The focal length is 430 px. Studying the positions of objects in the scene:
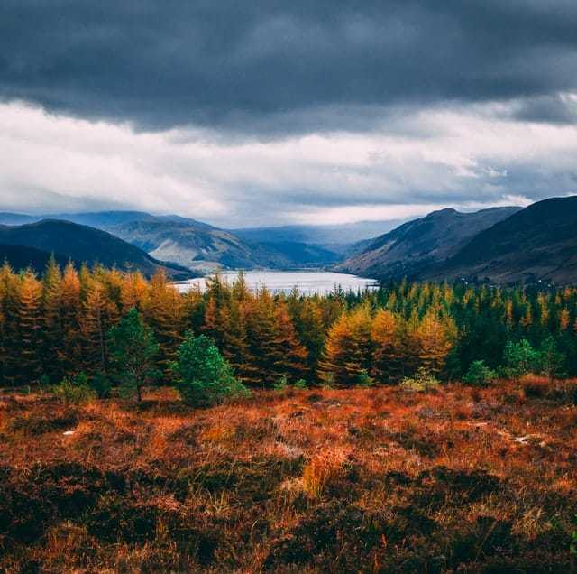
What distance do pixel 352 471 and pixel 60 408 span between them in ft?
36.2

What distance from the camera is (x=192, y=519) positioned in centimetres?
708

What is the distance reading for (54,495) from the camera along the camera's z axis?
763cm

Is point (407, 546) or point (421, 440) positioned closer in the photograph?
point (407, 546)

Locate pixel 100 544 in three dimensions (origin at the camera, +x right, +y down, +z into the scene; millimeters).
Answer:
(-2840, 3889, 6523)

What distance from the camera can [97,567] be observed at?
5941 millimetres

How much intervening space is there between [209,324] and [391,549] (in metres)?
56.6

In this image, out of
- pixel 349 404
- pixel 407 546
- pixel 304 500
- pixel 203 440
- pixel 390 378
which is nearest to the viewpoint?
pixel 407 546

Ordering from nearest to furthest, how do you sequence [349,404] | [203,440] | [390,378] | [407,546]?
1. [407,546]
2. [203,440]
3. [349,404]
4. [390,378]

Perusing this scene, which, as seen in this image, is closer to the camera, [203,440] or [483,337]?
[203,440]

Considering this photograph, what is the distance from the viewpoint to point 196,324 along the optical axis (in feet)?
214

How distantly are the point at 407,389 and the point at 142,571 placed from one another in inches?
797

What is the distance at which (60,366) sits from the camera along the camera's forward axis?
60.6 metres

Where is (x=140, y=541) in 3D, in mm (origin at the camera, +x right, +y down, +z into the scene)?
(-2286, 3926, 6656)

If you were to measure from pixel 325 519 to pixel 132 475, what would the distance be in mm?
3898

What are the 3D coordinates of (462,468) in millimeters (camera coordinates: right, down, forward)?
(3696, 3849, 9148)

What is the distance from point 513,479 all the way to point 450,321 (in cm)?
6885

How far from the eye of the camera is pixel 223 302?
6644 centimetres

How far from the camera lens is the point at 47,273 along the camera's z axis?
67188 mm

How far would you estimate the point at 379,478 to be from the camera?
8703 mm

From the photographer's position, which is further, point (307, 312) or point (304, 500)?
point (307, 312)

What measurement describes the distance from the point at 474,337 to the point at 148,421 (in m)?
72.0

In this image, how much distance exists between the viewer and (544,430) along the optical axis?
13.3 meters
